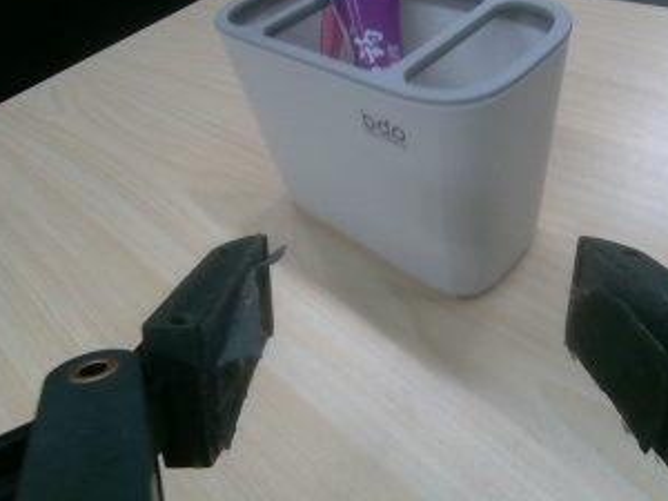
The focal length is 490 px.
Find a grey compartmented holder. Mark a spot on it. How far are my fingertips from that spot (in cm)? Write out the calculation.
Where the fingertips would meet: at (413, 261), depth ≈ 11.2 cm
Grey compartmented holder: at (410, 141), depth ≈ 16.9 cm
Forward = object depth - fingertip depth = 16.9 - 11.2 = 5.7 cm
Right of the fingertips ≈ 0.3 cm
Down from the fingertips ≈ -3.9 cm
Straight-line distance = sqrt(forward^2 + right^2 + down^2) = sqrt(5.7^2 + 0.3^2 + (-3.9)^2) = 6.9 cm
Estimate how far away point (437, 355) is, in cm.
21.8
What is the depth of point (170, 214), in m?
0.308
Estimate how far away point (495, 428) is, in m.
0.194
